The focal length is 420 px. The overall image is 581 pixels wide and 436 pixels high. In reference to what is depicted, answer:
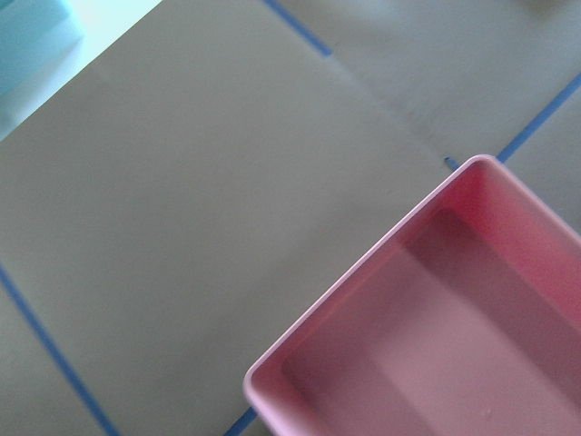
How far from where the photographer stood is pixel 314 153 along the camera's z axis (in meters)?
0.434

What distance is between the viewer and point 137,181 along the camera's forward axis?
1.460ft

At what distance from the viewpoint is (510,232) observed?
1.173 feet

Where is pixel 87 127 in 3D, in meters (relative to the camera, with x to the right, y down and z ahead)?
(-0.224, -0.102, 0.464)

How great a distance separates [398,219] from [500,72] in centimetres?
19.0

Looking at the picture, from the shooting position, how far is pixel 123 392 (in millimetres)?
398

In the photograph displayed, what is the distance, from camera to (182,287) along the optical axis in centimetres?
41.5

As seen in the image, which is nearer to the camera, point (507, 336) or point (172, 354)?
point (507, 336)

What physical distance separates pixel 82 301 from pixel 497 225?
0.399 m

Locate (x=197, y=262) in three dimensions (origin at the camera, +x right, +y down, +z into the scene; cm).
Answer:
(-9.3, 4.2, 41.9)

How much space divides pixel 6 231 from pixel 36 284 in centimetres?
7.0

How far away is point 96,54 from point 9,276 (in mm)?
264

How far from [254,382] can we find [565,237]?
25.5cm

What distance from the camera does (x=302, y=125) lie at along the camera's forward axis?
1.449 ft

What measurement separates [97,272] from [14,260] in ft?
0.308

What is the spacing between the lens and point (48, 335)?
417mm

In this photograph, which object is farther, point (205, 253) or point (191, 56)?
point (191, 56)

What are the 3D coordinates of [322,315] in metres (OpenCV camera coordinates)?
(0.029, 0.088, 0.389)

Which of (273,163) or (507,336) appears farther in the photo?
(273,163)

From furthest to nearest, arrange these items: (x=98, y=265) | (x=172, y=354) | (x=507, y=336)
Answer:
(x=98, y=265) > (x=172, y=354) > (x=507, y=336)

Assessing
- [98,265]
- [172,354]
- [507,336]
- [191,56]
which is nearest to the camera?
[507,336]

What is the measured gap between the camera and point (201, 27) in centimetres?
48.0

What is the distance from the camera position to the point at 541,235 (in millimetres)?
329
